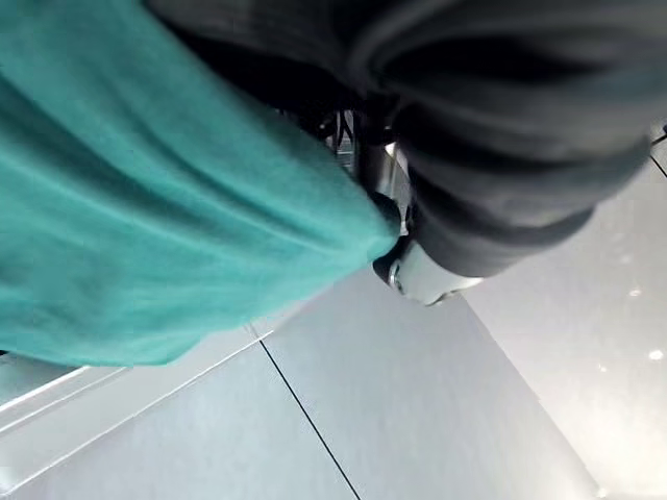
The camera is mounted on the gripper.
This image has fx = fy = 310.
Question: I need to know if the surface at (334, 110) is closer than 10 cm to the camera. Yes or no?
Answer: Yes

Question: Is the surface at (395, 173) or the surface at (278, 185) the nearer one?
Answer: The surface at (278, 185)

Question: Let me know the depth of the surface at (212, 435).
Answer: ~56.2 cm

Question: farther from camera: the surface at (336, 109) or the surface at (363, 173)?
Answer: The surface at (363, 173)

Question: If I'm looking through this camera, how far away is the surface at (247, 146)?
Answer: ~6.0 cm

